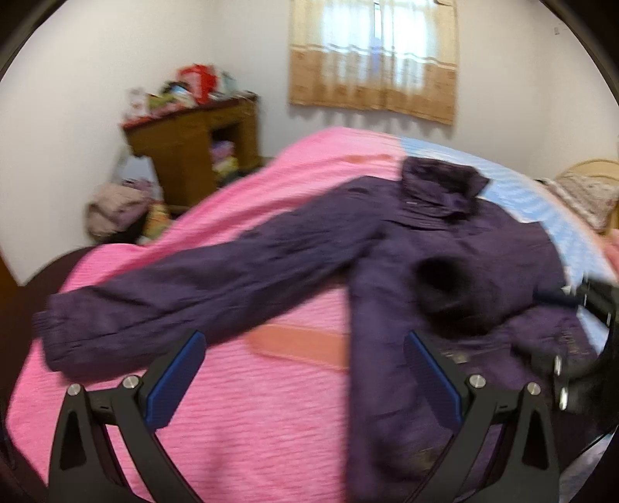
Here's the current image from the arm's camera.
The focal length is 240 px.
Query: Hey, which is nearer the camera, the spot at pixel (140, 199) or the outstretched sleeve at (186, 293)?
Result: outstretched sleeve at (186, 293)
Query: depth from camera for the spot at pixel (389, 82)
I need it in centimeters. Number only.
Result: 131.4
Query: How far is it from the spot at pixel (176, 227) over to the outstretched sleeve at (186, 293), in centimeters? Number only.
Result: 18.3
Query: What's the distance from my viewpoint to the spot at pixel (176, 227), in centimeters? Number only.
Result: 31.4
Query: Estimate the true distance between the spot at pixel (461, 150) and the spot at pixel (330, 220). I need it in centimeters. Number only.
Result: 194.5
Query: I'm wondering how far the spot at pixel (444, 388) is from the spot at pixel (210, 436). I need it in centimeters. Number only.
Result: 15.6
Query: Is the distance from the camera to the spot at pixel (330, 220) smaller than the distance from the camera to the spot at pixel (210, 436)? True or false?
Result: False.
